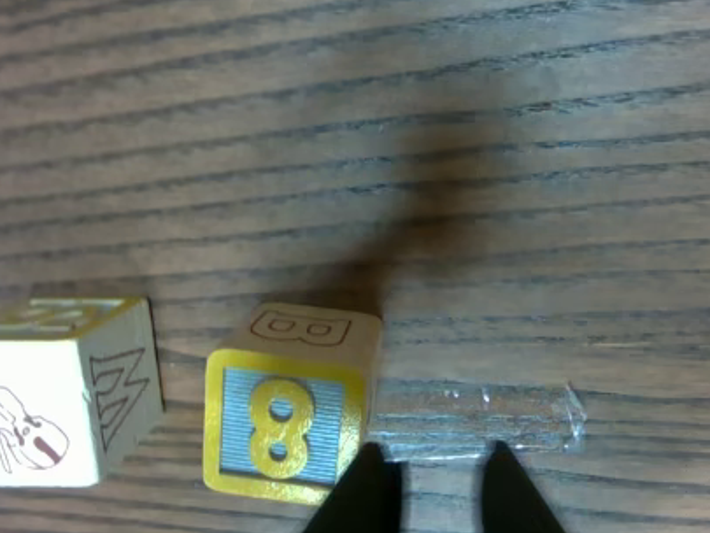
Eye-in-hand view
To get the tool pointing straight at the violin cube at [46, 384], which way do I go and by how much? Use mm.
69 millimetres to the left, then 7 millimetres up
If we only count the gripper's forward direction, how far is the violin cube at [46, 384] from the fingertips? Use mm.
about 15 millimetres
